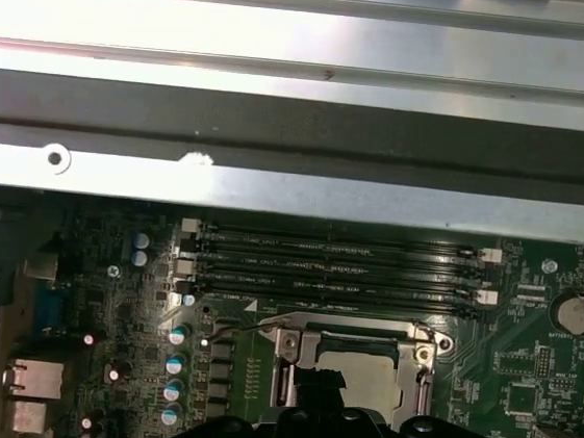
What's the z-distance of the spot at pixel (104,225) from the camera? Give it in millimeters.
219 millimeters.
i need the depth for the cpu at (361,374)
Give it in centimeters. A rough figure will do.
21 centimeters.
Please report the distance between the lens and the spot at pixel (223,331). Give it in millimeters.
213 millimeters.
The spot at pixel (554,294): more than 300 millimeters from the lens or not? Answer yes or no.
No.
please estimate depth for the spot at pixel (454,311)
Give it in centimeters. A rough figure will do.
22 centimeters.
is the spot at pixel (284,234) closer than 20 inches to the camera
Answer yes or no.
Yes.
